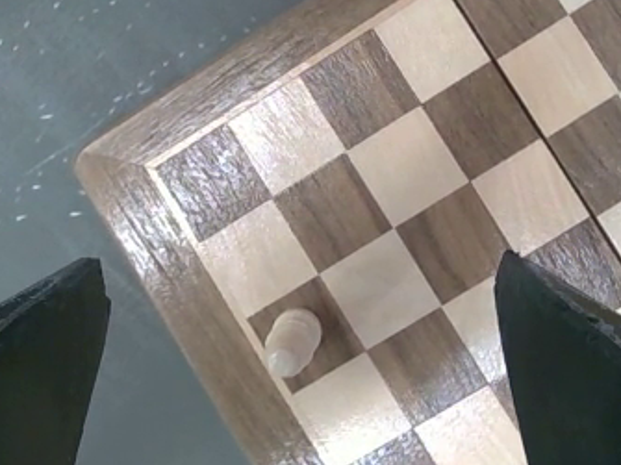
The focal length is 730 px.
Prompt: distance from camera to the board at (618, 80), in cm?
Response: The board at (618, 80) lies at roughly 23 centimetres from the camera.

Prompt: camera to the spot at (182, 47) distance pls
Use cm.
Response: The distance from the camera to the spot at (182, 47) is 28 centimetres.

Prompt: Work out which of the spot at (501, 149) and the spot at (119, 328) is closer to the camera.
Response: Between the spot at (501, 149) and the spot at (119, 328), the one closer to the camera is the spot at (501, 149).

